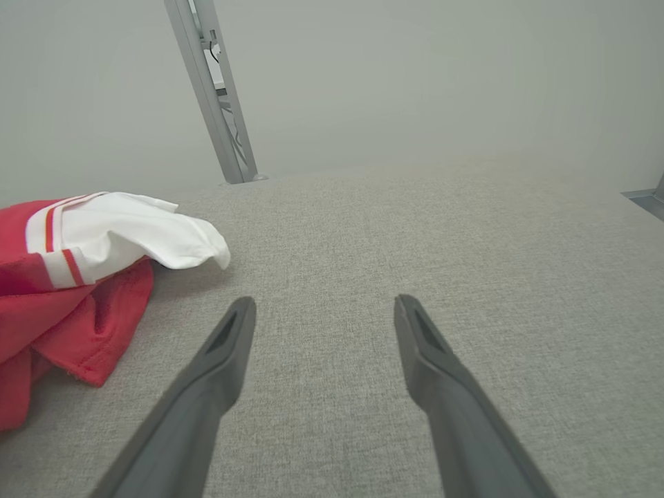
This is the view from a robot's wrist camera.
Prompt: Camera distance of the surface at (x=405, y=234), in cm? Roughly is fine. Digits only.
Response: 27

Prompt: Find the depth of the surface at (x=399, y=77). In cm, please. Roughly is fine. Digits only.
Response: 64

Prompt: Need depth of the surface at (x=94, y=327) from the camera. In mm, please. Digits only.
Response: 181

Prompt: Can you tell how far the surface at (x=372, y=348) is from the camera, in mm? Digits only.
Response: 182

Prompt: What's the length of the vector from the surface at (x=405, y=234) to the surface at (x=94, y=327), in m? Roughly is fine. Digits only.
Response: 0.21

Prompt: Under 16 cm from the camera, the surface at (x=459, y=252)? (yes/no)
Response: no

